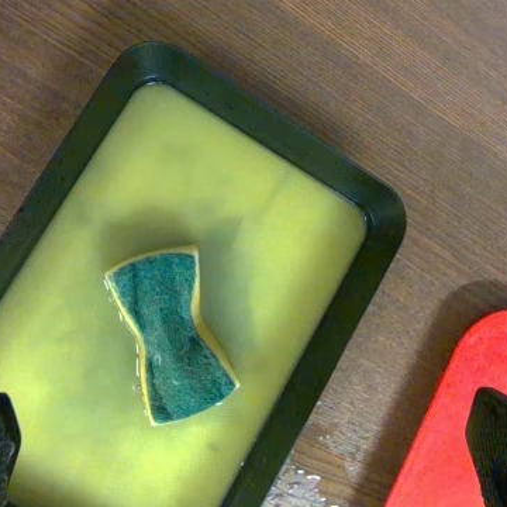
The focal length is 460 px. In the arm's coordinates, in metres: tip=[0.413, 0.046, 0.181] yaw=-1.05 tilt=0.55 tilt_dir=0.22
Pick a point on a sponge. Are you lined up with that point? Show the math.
Sponge: at (186, 375)
Going straight down, the gripper lands at: (192, 336)
Offset right in the image ≈ -0.002 m
Offset up in the image ≈ -0.022 m
Image right, in the arm's axes = (cos(yaw), sin(yaw)) = (cos(-1.05), sin(-1.05)) = (0.498, -0.867)
Image up, in the arm's axes = (-sin(yaw), cos(yaw)) = (0.867, 0.498)
Move = offset right × image right + offset up × image up = -0.002 × (0.498, -0.867) + (-0.022) × (0.867, 0.498) = (-0.020, -0.009) m
Target = tip + move = (0.413, 0.046) + (-0.020, -0.009) = (0.393, 0.037) m
Length of the move = √((-0.020)² + (-0.009)²) = 0.022 m
Lined up (within 0.02 m)? 0.022 ≥ 0.02, so no
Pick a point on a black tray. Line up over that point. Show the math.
Black tray: at (152, 62)
Going straight down, the gripper lands at: (192, 336)
Offset right in the image ≈ -0.024 m
Offset up in the image ≈ 0.155 m
Image right, in the arm's axes = (cos(yaw), sin(yaw)) = (cos(-1.05), sin(-1.05)) = (0.498, -0.867)
Image up, in the arm's axes = (-sin(yaw), cos(yaw)) = (0.867, 0.498)
Move = offset right × image right + offset up × image up = -0.024 × (0.498, -0.867) + 0.155 × (0.867, 0.498) = (0.122, 0.098) m
Target = tip + move = (0.413, 0.046) + (0.122, 0.098) = (0.535, 0.144) m
Length of the move = √(0.122² + 0.098²) = 0.156 m
Lined up before the move (within 0.02 m)? 0.156 ≥ 0.02, so no
